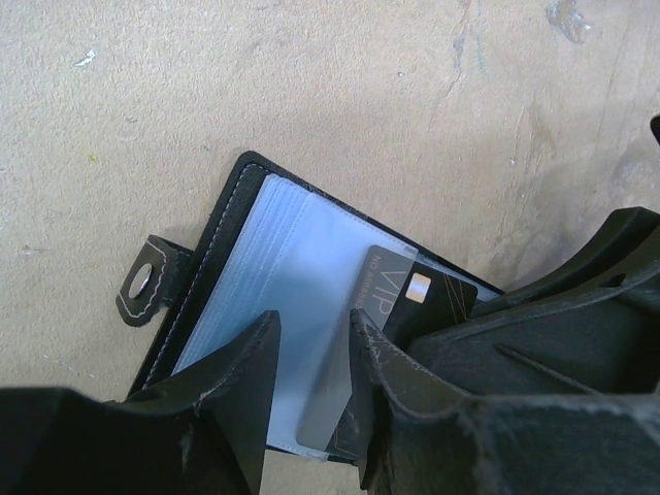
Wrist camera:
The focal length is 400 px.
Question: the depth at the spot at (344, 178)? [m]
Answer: 0.166

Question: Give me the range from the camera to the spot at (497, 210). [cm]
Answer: 20.8

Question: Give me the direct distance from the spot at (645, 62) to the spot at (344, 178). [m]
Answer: 0.231

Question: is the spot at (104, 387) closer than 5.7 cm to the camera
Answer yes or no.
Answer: no

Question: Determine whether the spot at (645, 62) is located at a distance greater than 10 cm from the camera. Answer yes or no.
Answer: yes

